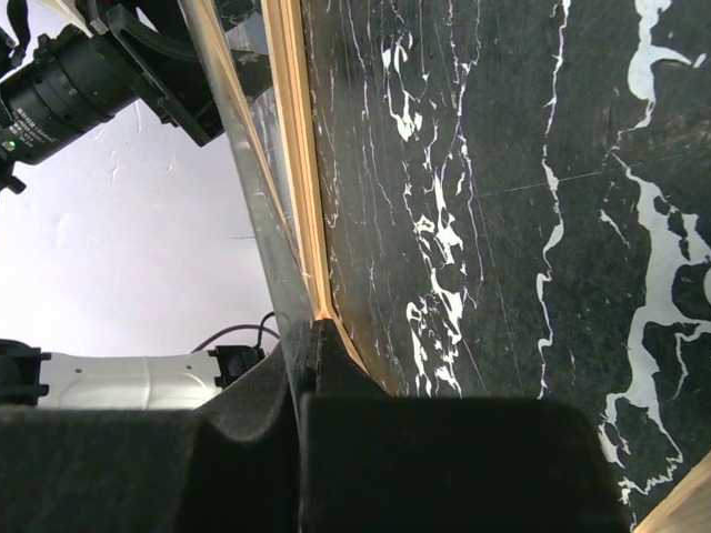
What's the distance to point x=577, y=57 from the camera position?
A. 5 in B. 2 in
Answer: A.
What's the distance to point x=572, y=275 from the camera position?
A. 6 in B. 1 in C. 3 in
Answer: A.
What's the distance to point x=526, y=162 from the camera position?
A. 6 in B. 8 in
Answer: A.
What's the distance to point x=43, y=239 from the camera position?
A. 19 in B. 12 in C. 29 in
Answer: C.
